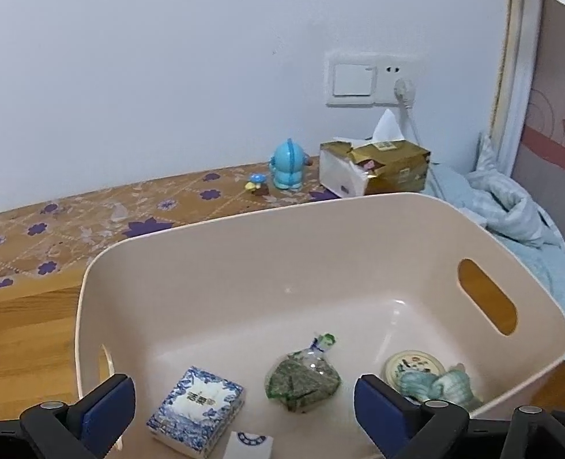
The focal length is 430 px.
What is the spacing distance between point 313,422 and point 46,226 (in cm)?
44.6

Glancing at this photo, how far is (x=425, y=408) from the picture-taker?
0.10 meters

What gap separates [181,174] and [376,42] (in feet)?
1.26

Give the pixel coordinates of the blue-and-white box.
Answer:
(195, 413)

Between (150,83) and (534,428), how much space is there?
0.60 m

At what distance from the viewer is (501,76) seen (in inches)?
30.12

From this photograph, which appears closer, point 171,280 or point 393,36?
point 171,280

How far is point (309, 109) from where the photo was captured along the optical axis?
678 millimetres

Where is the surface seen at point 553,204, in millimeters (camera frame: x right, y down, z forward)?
(538, -64, 732)

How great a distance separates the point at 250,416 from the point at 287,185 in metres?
0.37

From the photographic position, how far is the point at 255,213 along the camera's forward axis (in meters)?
0.33

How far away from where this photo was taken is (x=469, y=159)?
854mm

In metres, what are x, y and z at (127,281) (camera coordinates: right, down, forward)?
(-0.116, 0.038, 0.306)

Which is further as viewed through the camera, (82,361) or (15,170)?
(15,170)

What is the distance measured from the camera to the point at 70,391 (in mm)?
316

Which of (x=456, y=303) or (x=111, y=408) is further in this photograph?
(x=456, y=303)

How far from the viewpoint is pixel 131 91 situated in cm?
56.6

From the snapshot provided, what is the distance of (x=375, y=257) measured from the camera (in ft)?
1.28
